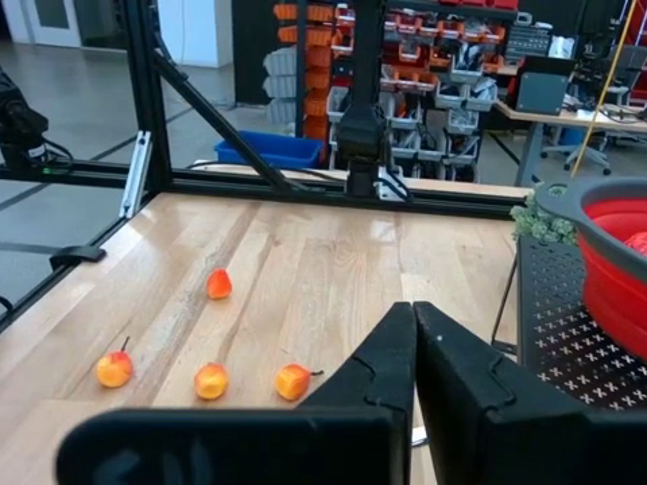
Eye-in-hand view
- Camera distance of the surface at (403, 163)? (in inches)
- 94.9 in
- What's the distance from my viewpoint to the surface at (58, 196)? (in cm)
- 289.7 cm
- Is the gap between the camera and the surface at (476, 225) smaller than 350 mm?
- nope
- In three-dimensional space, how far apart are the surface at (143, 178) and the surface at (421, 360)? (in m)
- 0.746 m
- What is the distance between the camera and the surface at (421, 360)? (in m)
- 0.085 m
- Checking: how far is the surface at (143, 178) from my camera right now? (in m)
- 0.750 m
